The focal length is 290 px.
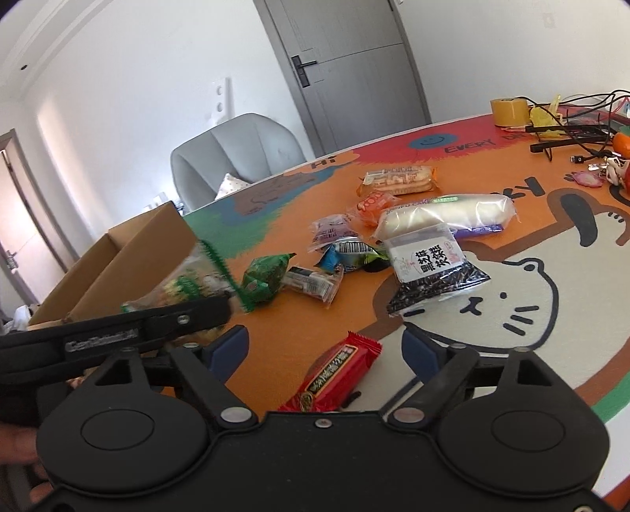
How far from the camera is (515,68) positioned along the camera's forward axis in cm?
72.6

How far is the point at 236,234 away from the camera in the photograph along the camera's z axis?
0.42m

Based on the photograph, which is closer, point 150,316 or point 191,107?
point 150,316

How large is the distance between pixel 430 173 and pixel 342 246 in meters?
0.17

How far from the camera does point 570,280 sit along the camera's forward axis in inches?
6.23

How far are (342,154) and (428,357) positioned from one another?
1.799 ft

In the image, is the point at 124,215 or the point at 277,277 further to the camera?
the point at 124,215

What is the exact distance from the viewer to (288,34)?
1.49 m

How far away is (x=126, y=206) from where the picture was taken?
6.756 feet

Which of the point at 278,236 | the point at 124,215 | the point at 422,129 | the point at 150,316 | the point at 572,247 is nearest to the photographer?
the point at 150,316

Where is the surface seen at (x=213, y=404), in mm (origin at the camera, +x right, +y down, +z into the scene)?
(-26, 33, 59)

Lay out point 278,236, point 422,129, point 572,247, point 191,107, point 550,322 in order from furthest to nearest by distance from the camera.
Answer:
point 191,107, point 422,129, point 278,236, point 572,247, point 550,322

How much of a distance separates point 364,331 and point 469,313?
75 mm

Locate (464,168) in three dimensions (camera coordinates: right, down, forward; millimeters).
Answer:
(191, -123, 353)

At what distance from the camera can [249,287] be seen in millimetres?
252

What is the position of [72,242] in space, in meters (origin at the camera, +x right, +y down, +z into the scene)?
(-2.382, -0.162, 2.032)

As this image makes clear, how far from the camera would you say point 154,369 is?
7.7 cm

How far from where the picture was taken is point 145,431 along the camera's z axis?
0.04m

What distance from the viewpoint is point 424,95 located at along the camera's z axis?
1.73m

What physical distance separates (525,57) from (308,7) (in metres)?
1.44

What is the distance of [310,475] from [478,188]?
1.110ft

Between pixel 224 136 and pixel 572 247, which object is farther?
pixel 224 136

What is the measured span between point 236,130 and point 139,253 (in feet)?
2.88
